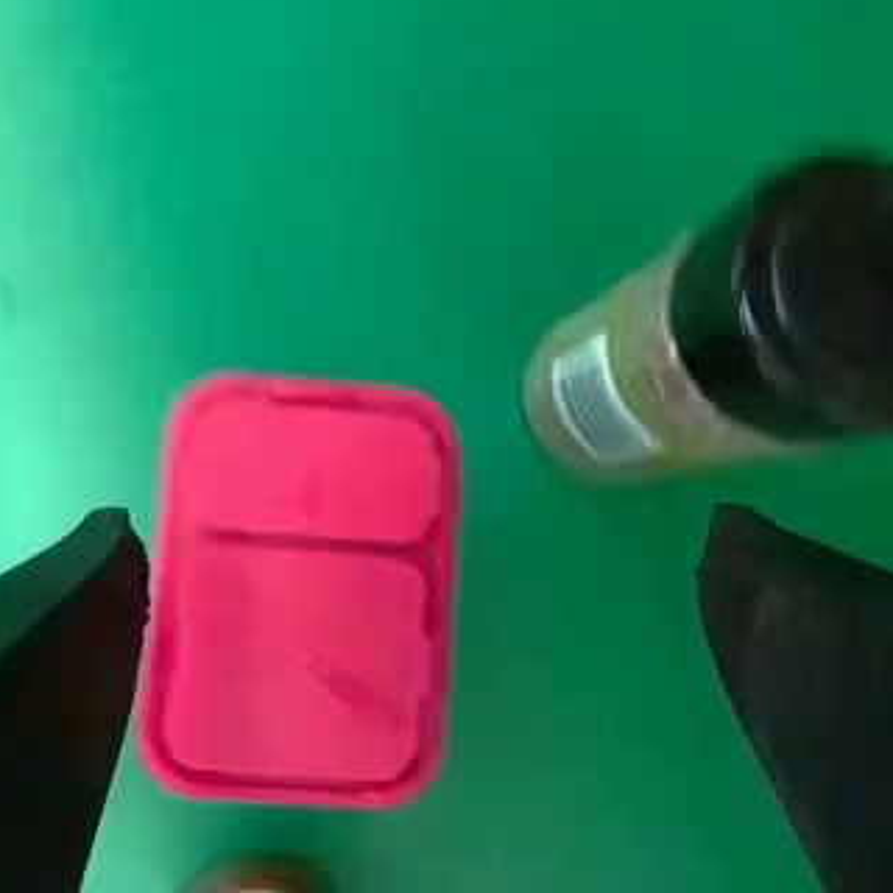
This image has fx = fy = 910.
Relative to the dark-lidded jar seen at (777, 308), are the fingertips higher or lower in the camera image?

lower

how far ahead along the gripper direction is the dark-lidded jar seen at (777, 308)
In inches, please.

1.3 in

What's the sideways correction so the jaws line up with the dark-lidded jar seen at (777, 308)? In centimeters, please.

5.5 cm right

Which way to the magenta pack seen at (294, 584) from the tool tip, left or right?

left

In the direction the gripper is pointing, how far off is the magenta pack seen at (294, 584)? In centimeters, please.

2.4 cm

